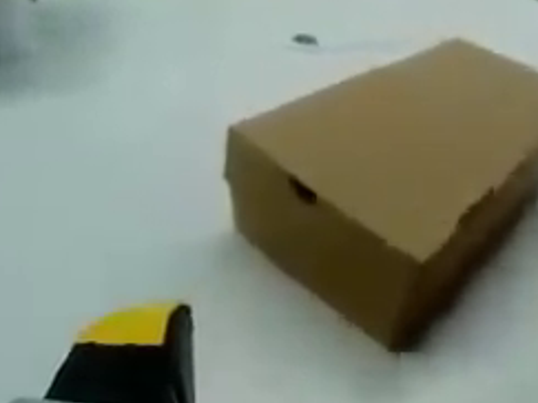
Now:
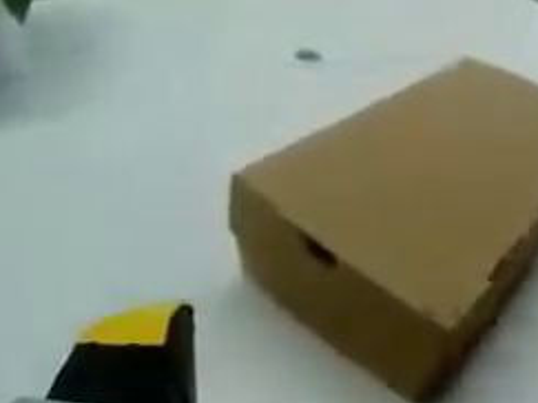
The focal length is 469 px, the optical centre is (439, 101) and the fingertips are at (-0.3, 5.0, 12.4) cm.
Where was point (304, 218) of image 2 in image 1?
[294, 164]
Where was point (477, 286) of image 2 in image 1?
[448, 227]
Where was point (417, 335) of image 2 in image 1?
[389, 269]
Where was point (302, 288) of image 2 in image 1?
[288, 236]
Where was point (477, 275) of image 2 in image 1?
[449, 218]
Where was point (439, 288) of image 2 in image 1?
[415, 231]
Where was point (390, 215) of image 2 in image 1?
[372, 164]
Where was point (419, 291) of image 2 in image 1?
[392, 227]
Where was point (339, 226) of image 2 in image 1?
[326, 174]
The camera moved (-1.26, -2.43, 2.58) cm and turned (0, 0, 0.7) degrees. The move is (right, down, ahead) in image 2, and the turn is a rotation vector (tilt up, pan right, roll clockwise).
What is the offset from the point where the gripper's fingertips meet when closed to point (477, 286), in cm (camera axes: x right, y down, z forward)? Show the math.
In image 1: (448, 227)
Lens distortion: too large to triangulate
Depth ~ 22.0 cm
Right of the camera ~ 1.9 cm
Down from the camera ~ 9.2 cm
Offset = (right, down, depth) - fingertips = (1.9, 9.2, 22.0) - (-0.3, 5.0, 12.4) = (2.2, 4.2, 9.6) cm
Between the fingers? no
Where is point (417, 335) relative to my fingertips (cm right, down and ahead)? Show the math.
In image 1: (389, 269)
Lens distortion: too large to triangulate
Depth ~ 20.7 cm
Right of the camera ~ -1.1 cm
Down from the camera ~ 11.3 cm
Offset = (right, down, depth) - fingertips = (-1.1, 11.3, 20.7) - (-0.3, 5.0, 12.4) = (-0.8, 6.3, 8.3) cm
Between the fingers? no
